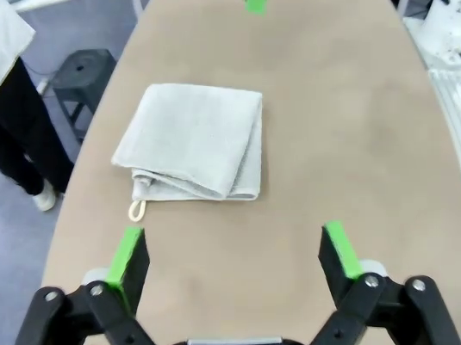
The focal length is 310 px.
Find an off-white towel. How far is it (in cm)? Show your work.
Position in the image: (189, 145)
Edges: (120, 142), (260, 142)
Size in the image = 260 - 120 = 140 px
Real size ≈ 19.5 cm
Depth = focal length · real size / size in the image = 310 · 19.5 / 140 = 43.2 cm
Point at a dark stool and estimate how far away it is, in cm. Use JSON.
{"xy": [80, 81], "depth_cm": 125.4}
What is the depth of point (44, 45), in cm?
219.8
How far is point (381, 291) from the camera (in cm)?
8.4
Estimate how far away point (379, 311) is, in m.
0.09
